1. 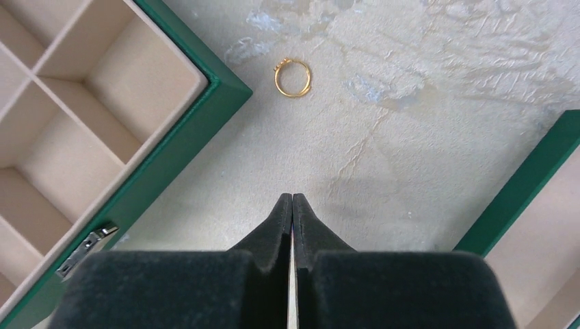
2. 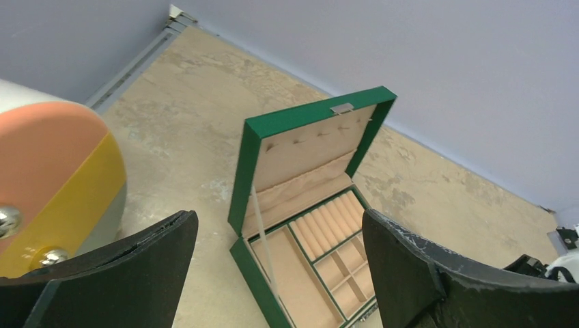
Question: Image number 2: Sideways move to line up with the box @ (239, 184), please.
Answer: left: 0.054 m

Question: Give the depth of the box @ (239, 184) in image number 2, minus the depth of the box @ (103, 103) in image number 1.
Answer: 0.145 m

